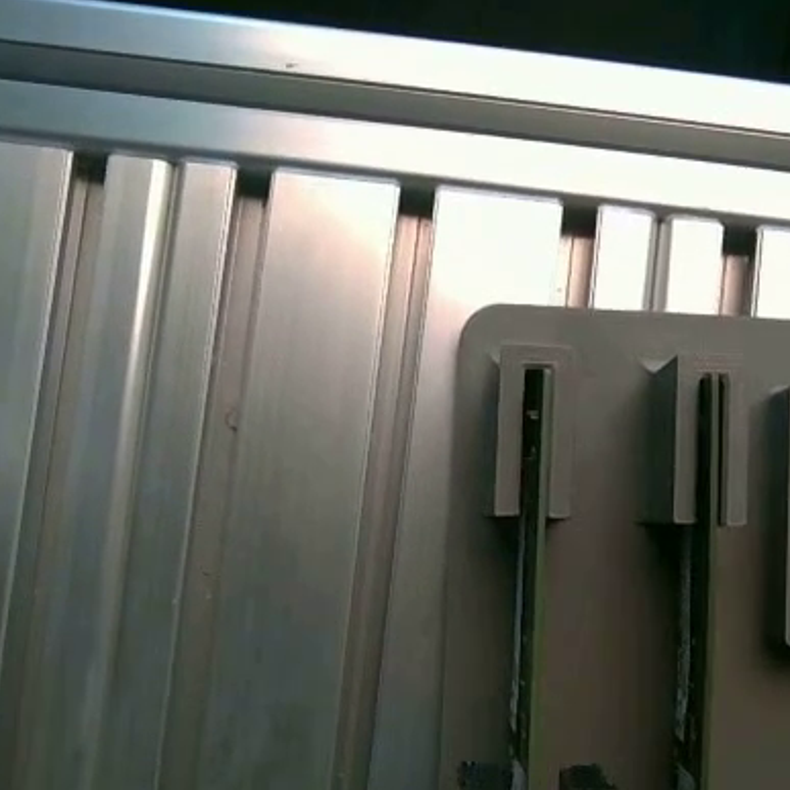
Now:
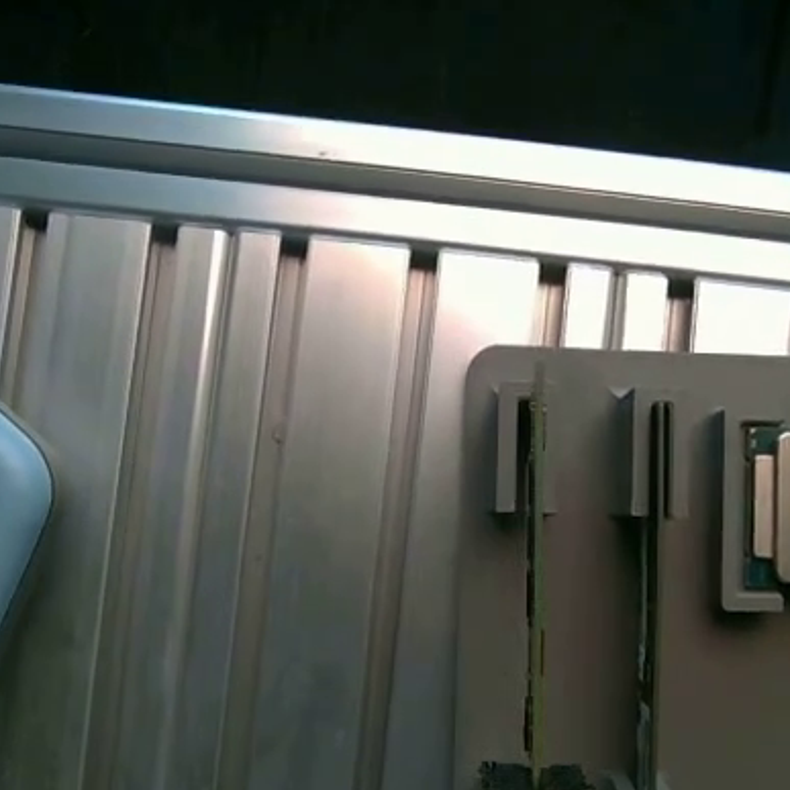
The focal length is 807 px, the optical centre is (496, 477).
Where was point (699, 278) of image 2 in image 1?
[762, 226]
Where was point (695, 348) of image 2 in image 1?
[757, 312]
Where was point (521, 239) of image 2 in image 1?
[541, 176]
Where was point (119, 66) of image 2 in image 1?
hidden
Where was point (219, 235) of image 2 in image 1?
[159, 167]
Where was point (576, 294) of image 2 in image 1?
[609, 245]
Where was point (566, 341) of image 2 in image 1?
[595, 304]
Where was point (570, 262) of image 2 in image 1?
[602, 204]
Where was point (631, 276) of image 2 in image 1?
[678, 223]
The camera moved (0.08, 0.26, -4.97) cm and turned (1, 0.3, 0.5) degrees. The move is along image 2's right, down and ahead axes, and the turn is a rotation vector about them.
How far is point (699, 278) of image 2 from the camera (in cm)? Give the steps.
Match in image 1: (762, 226)
Lens distortion: small
With the camera's turn undone = (762, 226) rotated by (-1, -0.3, -0.5) degrees = (754, 240)
Parallax in x = 754 − 699 = 55 px
Pixels from centre = 754 − 496 = 258 px
Depth = (focal length × move right − pixels from centre × move ahead) / parallax = (807 × 0.08 − 258 × (-4.97)) / 55 = (64.56 − (-1282.26)) / 55 = 1346.82 / 55 = 24.5 cm
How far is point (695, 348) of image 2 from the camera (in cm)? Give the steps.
Match in image 1: (757, 312)
Lens distortion: small
With the camera's turn undone = (757, 312) rotated by (-1, -0.3, -0.5) degrees = (750, 325)
Parallax in x = 750 − 695 = 55 px
Pixels from centre = 750 − 496 = 254 px
Depth = (focal length × move right − pixels from centre × move ahead) / parallax = (807 × 0.08 − 254 × (-4.97)) / 55 = (64.56 − (-1262.38)) / 55 = 1326.94 / 55 = 24.1 cm
